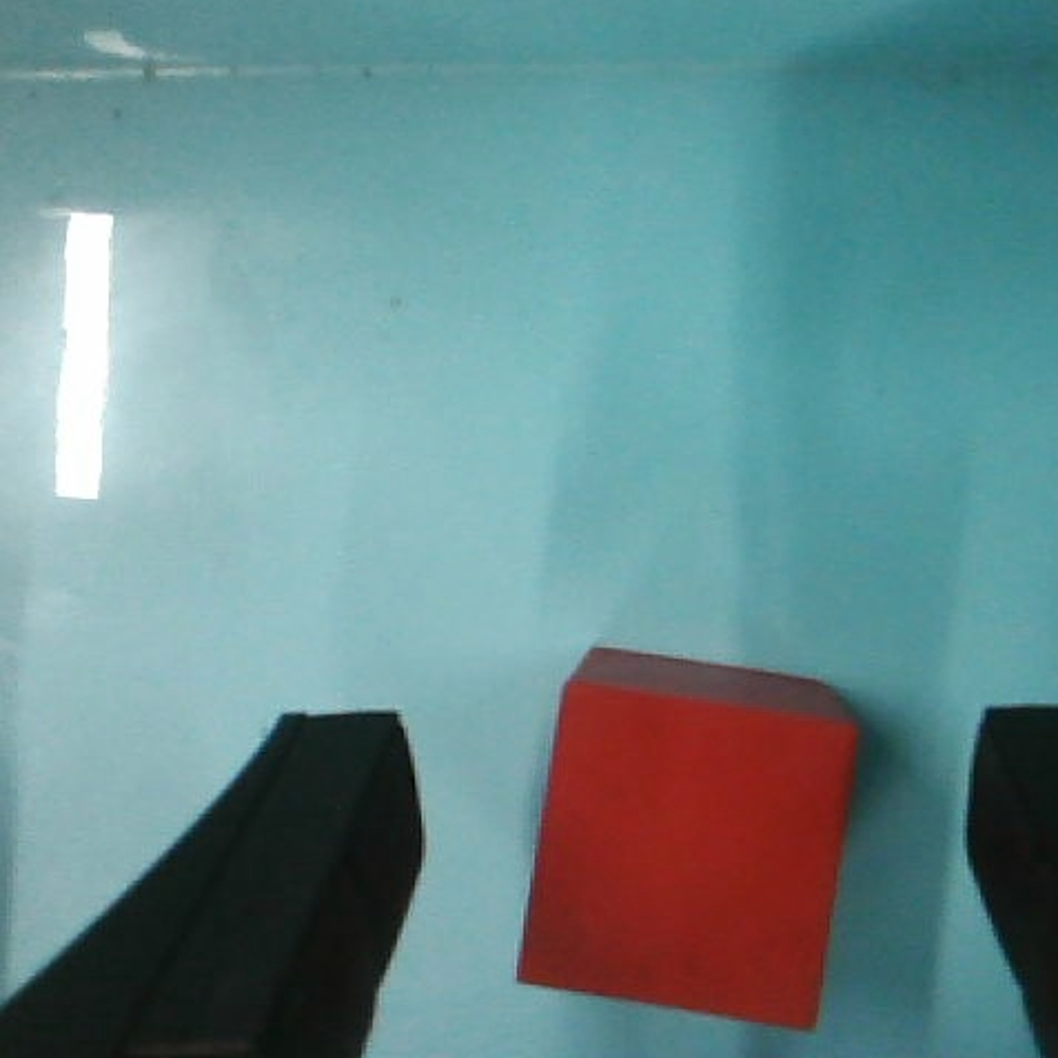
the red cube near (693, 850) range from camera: 14.1 centimeters.
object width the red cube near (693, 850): 3.9 centimeters.
